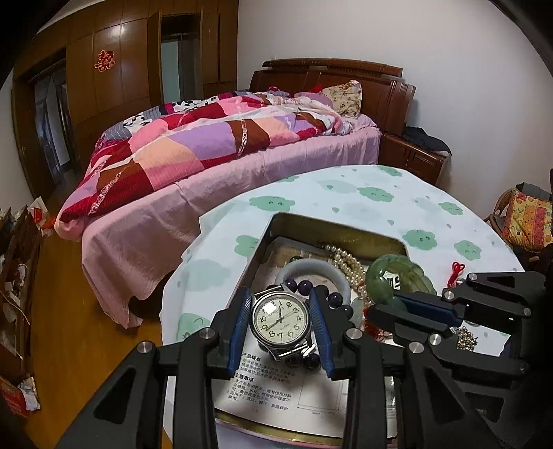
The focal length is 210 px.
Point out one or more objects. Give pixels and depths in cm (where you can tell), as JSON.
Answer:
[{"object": "open metal tin", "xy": [331, 229], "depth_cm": 22.5}, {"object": "pale jade bangle", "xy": [311, 267]}, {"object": "pearl necklace", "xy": [348, 264]}, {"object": "silver wristwatch", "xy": [280, 319], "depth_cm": 11.8}, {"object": "patchwork quilt", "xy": [207, 138], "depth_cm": 73.7}]

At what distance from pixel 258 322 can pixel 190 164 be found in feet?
2.374

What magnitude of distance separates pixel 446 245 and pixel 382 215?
4.83 inches

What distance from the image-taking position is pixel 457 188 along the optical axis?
4.409 feet

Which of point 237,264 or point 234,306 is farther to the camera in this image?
point 237,264

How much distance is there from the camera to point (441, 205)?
340mm

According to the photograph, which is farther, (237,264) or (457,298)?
(237,264)

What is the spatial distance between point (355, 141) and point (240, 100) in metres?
0.780

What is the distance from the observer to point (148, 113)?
1.351 metres

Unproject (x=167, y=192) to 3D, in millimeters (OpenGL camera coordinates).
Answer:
(-374, 154, -637)

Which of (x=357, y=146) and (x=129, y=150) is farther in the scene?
(x=357, y=146)

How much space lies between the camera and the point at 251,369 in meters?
0.140

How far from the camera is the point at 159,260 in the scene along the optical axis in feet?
2.265

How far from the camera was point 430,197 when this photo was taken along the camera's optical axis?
35.7cm

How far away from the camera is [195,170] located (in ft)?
2.327

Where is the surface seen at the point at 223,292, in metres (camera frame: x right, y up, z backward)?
(-0.054, -0.053, -0.198)

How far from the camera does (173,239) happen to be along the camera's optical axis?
698 millimetres

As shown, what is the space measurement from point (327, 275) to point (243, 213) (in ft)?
0.469
